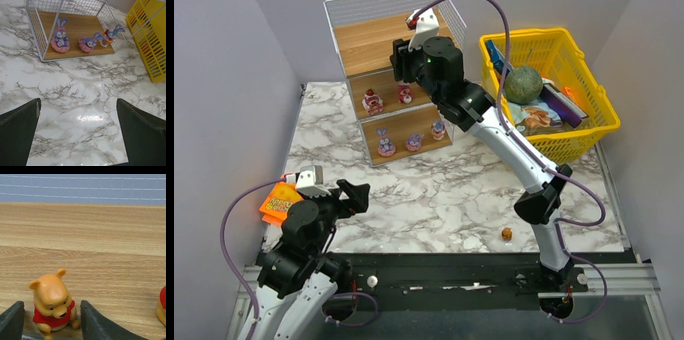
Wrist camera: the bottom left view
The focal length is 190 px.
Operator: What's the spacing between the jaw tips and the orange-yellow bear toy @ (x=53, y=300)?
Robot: Around 1.6 in, I'd say.
